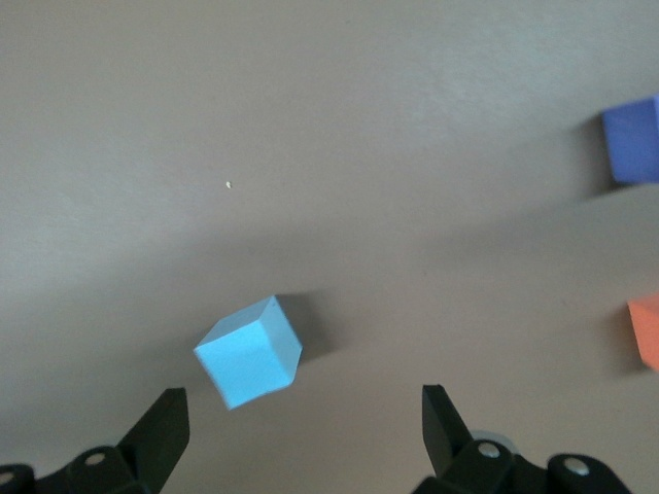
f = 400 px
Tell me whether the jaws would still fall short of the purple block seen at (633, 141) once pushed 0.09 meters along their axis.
Yep

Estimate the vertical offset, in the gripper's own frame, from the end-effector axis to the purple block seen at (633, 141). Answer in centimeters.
up 12.2

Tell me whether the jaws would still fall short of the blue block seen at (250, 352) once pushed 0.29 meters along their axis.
Nope

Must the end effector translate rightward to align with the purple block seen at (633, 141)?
Yep

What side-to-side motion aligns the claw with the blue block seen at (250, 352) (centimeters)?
left 5.2

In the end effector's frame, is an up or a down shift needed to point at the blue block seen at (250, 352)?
down

